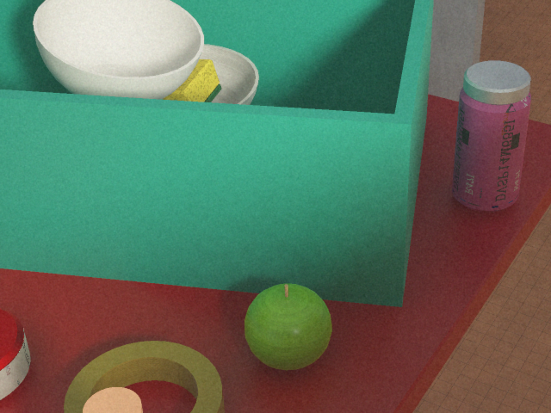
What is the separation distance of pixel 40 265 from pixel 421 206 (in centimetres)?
34.2

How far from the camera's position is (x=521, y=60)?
98.74 inches

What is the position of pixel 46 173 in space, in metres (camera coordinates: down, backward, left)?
(-0.026, -0.766, 0.180)

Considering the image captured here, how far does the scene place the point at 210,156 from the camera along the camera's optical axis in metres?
0.73

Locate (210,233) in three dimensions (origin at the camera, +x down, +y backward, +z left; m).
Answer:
(0.021, -0.770, 0.051)

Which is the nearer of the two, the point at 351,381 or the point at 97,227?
the point at 351,381

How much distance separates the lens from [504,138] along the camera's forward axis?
0.82 metres

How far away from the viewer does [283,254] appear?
768 millimetres

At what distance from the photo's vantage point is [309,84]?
1004 millimetres

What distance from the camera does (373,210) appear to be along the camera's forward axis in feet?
2.38

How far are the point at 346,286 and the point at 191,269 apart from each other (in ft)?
0.42

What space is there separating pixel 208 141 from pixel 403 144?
143 mm

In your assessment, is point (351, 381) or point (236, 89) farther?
point (236, 89)

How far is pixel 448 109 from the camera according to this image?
1.03 metres

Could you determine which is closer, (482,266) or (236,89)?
(482,266)

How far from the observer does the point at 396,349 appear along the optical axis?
2.423ft

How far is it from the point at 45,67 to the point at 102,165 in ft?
0.95

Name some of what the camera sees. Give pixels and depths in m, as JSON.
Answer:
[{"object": "jar", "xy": [491, 135], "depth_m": 0.822}]
